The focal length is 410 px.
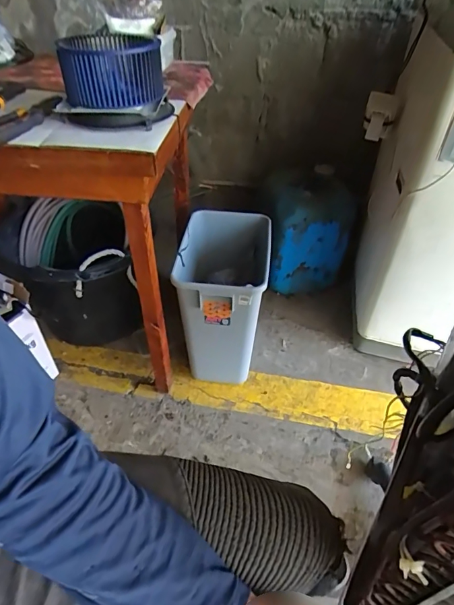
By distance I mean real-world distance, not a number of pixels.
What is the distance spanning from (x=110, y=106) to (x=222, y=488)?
623mm

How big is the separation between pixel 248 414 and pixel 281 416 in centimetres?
9.4

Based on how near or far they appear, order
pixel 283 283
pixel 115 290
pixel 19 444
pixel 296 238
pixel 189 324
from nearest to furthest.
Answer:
pixel 19 444 < pixel 189 324 < pixel 115 290 < pixel 296 238 < pixel 283 283

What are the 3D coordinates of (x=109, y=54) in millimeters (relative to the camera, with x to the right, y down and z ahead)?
(-182, -382, 626)

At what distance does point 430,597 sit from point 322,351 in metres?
1.06

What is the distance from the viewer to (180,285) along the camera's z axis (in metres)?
0.93

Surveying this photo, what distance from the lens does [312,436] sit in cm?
108.6

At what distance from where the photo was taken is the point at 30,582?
14.91 inches

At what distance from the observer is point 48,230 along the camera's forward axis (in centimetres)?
130.9

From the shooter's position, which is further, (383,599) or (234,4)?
(234,4)

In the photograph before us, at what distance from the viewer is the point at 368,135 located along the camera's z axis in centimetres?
110.5

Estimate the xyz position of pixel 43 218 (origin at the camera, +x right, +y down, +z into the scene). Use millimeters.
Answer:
(-584, -267, 1291)

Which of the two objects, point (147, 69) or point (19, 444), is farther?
point (147, 69)

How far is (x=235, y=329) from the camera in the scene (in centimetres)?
102.4

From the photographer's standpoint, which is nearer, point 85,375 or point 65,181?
point 65,181

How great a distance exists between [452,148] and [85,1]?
912 mm

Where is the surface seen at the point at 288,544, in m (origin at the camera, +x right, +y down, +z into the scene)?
(0.063, 0.249, 0.416)

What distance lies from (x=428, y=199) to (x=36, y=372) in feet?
2.78

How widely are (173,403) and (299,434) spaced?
14.20 inches

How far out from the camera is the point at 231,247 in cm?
122.8

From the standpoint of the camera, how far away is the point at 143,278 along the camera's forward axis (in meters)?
0.91

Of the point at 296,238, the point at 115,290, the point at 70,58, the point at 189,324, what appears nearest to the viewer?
the point at 70,58

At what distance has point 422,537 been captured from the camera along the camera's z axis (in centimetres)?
26.2
